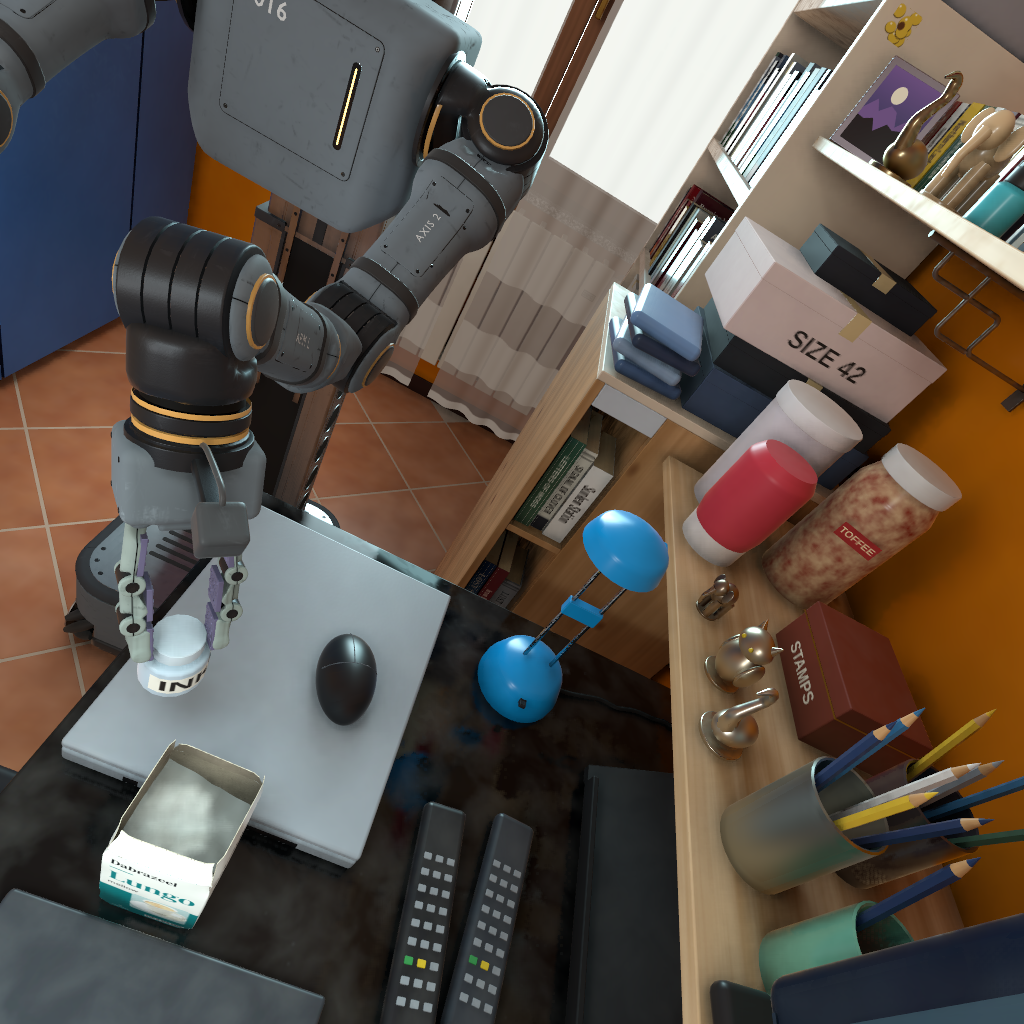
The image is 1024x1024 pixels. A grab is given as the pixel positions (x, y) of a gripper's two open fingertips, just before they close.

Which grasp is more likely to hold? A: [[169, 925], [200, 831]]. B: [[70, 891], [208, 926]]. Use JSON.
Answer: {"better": "A", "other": "misses"}

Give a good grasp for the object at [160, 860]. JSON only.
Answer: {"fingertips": [[89, 861], [234, 868]]}

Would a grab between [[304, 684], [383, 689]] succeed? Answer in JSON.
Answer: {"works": true}

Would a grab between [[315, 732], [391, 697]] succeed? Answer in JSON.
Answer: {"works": false, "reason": "slips"}

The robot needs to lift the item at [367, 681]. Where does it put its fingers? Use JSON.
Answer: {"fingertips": [[305, 677], [381, 679]]}

